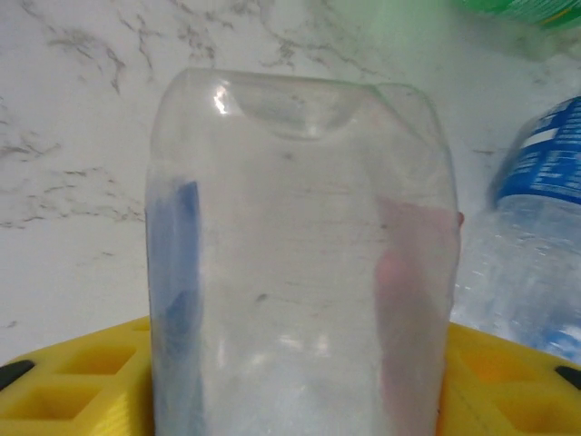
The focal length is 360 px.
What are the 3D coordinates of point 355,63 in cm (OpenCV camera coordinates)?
(2.7, -6.4, 14.7)

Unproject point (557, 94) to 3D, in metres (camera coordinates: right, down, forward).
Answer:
(0.134, -0.061, 0.175)

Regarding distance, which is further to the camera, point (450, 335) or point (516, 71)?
point (516, 71)

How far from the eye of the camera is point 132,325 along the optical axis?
0.082 m

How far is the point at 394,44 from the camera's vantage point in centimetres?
15.0

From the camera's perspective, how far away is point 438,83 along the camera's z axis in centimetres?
15.8

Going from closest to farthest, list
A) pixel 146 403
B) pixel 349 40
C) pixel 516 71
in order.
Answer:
pixel 146 403, pixel 349 40, pixel 516 71

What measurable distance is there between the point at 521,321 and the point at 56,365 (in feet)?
0.677

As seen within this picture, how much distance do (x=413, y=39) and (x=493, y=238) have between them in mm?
102

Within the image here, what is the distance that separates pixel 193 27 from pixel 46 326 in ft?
0.399

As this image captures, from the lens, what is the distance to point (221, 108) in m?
0.133

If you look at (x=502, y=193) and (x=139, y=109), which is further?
(x=502, y=193)

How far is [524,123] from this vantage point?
0.172m

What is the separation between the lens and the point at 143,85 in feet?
0.419

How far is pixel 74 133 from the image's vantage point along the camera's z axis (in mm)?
124

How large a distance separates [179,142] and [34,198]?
0.175 ft

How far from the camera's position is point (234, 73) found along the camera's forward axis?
0.135 metres
